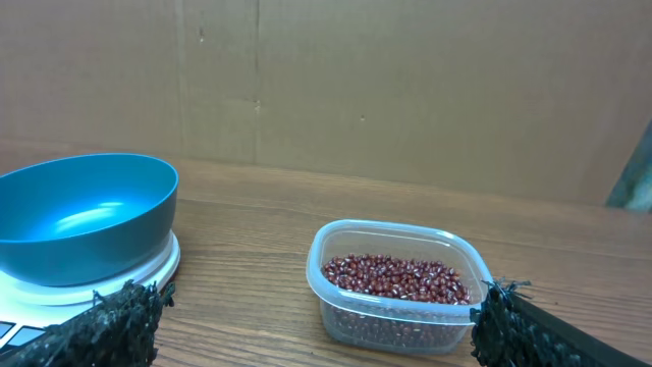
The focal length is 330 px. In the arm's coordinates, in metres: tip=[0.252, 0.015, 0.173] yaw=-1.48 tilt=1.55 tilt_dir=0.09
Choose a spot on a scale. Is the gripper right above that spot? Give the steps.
Scale: pixel (37, 306)
Going straight down, the gripper lands: below the image
Offset right in the image ≈ -0.227 m
Offset up in the image ≈ 0.130 m
Image right, in the arm's axes = (cos(yaw), sin(yaw)) = (cos(-1.48), sin(-1.48)) = (0.091, -0.996)
Image up, in the arm's axes = (-sin(yaw), cos(yaw)) = (0.996, 0.091)
Move = offset right × image right + offset up × image up = -0.227 × (0.091, -0.996) + 0.130 × (0.996, 0.091) = (0.109, 0.238) m
Target = tip + move = (0.252, 0.015) + (0.109, 0.238) = (0.361, 0.253) m
Length of the move = √(0.109² + 0.238²) = 0.262 m
Lined up (within 0.02 m)? 0.262 ≥ 0.02, so no
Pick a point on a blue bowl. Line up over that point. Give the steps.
Blue bowl: pixel (87, 204)
Going straight down, the gripper lands: below the image
Offset right in the image ≈ -0.261 m
Offset up in the image ≈ 0.254 m
Image right, in the arm's axes = (cos(yaw), sin(yaw)) = (cos(-1.48), sin(-1.48)) = (0.091, -0.996)
Image up, in the arm's axes = (-sin(yaw), cos(yaw)) = (0.996, 0.091)
Move = offset right × image right + offset up × image up = -0.261 × (0.091, -0.996) + 0.254 × (0.996, 0.091) = (0.229, 0.283) m
Target = tip + move = (0.252, 0.015) + (0.229, 0.283) = (0.481, 0.298) m
Length of the move = √(0.229² + 0.283²) = 0.364 m
Lined up before the move (within 0.02 m)? 0.364 ≥ 0.02, so no
